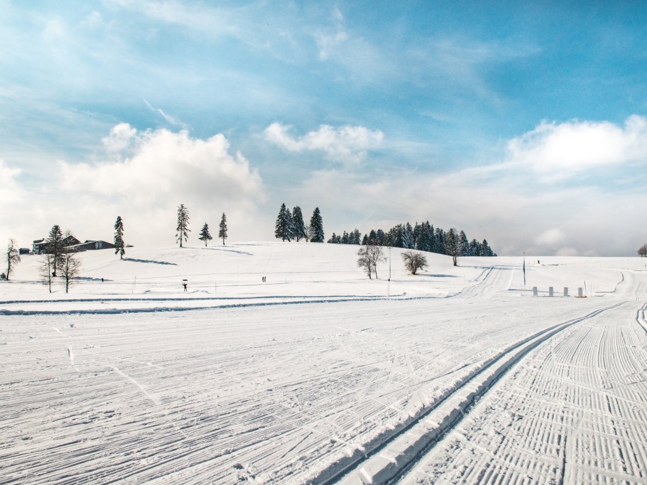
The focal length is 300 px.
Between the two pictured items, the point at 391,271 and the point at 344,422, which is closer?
the point at 344,422

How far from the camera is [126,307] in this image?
11203 millimetres

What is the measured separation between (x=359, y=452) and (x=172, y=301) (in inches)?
539

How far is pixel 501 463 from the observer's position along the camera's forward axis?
2.70m

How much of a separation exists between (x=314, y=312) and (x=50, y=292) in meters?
33.0

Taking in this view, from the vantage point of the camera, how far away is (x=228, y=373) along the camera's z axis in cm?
471

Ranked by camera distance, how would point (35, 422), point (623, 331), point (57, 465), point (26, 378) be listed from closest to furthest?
point (57, 465) → point (35, 422) → point (26, 378) → point (623, 331)

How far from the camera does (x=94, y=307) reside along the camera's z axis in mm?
10727

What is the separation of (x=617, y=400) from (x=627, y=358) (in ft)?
11.1

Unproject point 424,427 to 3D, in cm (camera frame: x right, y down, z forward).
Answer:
(109, 200, 322)

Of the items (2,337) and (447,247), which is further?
(447,247)

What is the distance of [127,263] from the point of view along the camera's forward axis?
58406mm

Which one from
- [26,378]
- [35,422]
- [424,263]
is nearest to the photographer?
[35,422]

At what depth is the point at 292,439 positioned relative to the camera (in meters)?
2.93

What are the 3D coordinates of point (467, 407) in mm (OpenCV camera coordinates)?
(1833, 2089, 3783)

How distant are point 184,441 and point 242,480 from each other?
2.80 ft

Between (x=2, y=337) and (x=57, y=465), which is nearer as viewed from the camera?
(x=57, y=465)

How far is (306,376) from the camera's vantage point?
15.3 feet

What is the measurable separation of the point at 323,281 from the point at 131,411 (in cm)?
3749

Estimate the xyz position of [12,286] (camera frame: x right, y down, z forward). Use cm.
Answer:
(-3700, 522, 3544)

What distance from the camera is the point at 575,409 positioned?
3.84 metres

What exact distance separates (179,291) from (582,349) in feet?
86.3

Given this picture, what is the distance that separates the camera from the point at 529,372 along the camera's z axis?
519 centimetres
